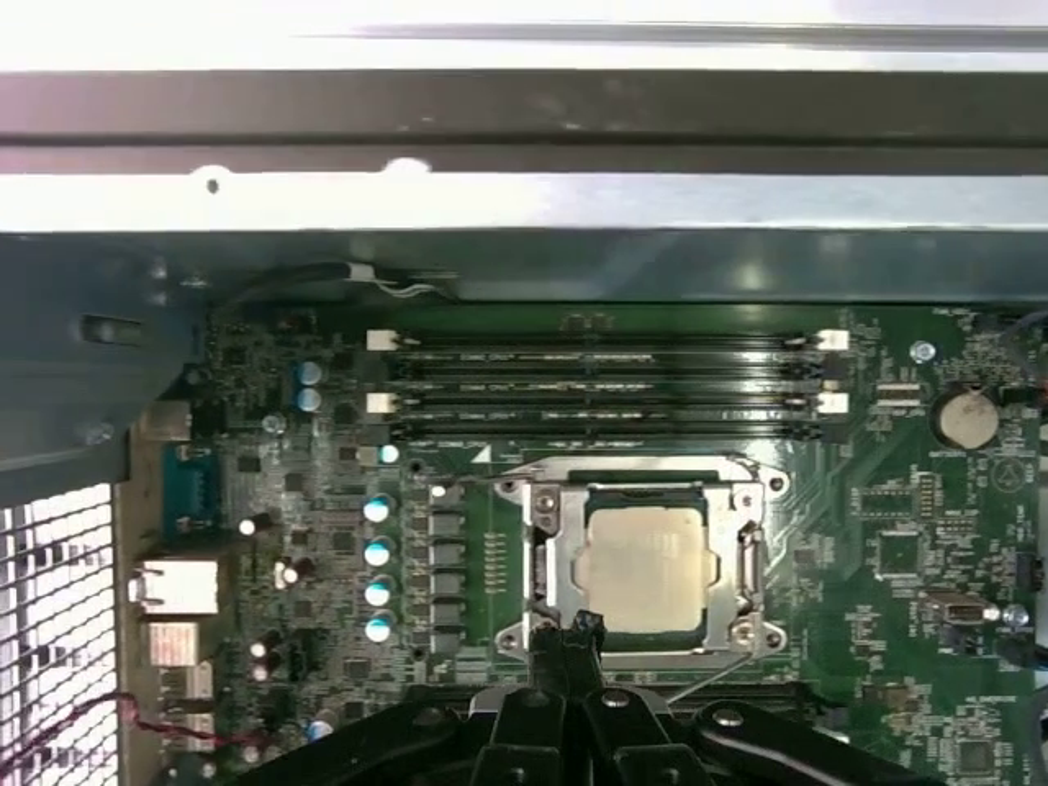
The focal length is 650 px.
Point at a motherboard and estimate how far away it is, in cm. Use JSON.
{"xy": [783, 495], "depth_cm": 23.1}
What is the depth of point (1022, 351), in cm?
23.0
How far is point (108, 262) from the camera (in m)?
0.139
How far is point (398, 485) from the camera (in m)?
0.229
